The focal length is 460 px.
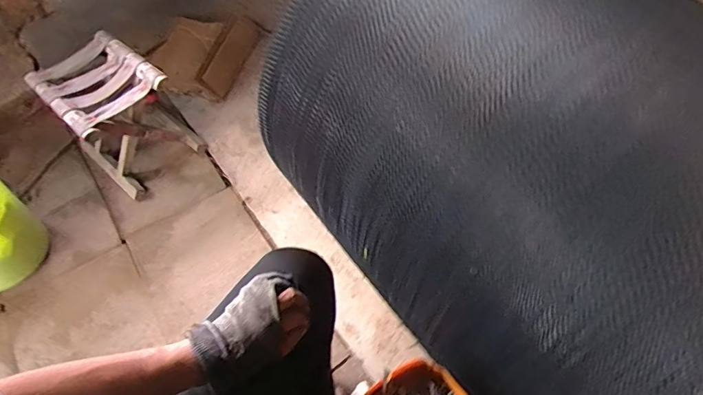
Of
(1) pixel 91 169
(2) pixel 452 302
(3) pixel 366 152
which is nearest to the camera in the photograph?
(2) pixel 452 302

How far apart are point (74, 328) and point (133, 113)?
518mm

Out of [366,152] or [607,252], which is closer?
[607,252]

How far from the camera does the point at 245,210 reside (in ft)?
3.994

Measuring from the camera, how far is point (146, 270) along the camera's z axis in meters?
1.119

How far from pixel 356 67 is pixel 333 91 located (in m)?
0.050

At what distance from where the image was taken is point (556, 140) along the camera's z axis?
445 mm

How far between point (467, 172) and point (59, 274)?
1.062m

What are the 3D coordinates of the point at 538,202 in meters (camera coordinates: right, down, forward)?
(0.182, 0.005, 0.446)

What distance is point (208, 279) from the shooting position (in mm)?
1097

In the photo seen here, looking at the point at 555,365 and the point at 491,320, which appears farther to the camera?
the point at 491,320

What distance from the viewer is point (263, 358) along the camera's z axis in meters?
0.568

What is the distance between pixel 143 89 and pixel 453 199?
894mm

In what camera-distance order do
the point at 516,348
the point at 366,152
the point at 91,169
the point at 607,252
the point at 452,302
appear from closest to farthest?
the point at 607,252, the point at 516,348, the point at 452,302, the point at 366,152, the point at 91,169

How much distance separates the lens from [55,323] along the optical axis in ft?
3.430

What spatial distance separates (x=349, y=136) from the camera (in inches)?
23.56

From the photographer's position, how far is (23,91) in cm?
140.4

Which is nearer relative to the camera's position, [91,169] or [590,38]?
[590,38]

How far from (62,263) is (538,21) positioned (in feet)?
3.828

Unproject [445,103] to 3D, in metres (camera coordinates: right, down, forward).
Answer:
(0.104, -0.104, 0.509)

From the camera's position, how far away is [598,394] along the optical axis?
416 millimetres

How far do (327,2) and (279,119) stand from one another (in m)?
0.198

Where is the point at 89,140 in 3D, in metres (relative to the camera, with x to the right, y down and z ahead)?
(-0.623, -0.137, 1.092)
